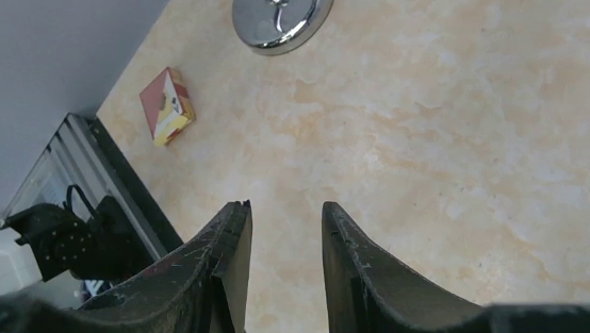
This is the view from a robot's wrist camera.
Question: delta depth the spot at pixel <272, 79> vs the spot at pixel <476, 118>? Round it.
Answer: About 14 cm

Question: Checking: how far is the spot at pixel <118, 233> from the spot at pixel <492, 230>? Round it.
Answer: About 47 cm

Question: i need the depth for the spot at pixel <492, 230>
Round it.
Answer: About 40 cm

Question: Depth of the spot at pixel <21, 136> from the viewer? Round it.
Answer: About 77 cm

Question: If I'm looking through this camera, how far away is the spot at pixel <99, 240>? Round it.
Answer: About 58 cm

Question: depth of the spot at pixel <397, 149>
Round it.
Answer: About 46 cm

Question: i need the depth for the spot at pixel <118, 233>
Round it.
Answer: About 63 cm

